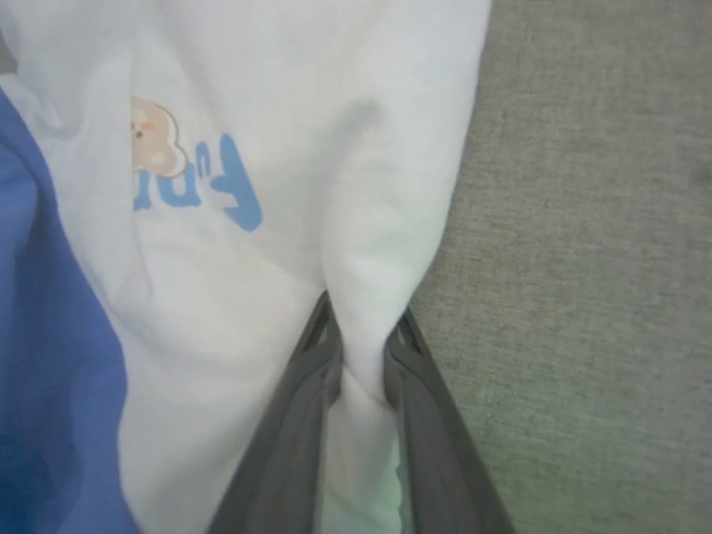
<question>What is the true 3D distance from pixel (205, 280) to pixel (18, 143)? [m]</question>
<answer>0.104 metres</answer>
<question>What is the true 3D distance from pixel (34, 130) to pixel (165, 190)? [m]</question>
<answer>0.068 metres</answer>
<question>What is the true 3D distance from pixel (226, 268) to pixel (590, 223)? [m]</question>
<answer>0.105 metres</answer>
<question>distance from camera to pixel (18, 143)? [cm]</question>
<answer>13.9 centimetres</answer>
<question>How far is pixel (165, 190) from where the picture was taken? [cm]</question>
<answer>12.6 centimetres</answer>
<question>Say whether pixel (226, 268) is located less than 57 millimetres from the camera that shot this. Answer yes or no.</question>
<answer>No</answer>
